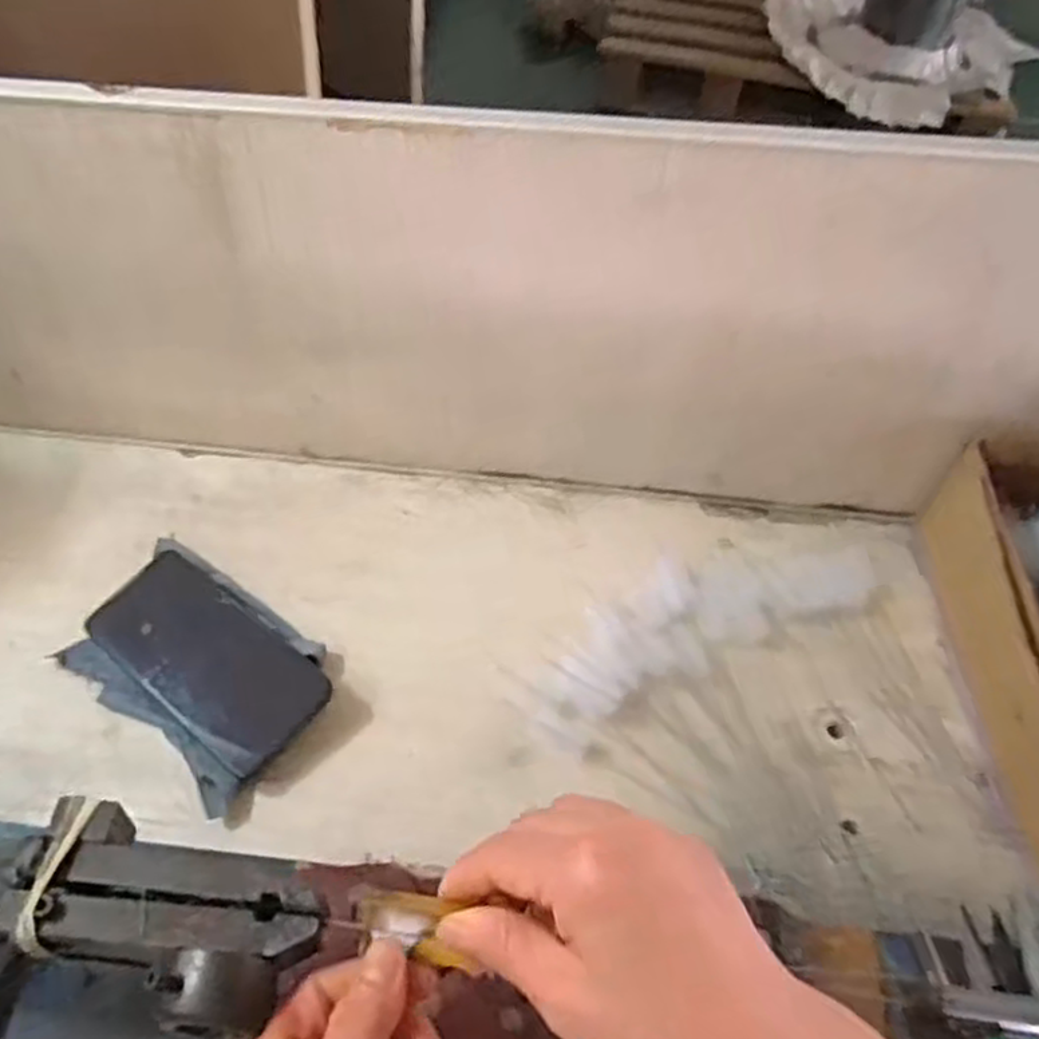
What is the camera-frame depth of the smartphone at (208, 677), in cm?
55.8
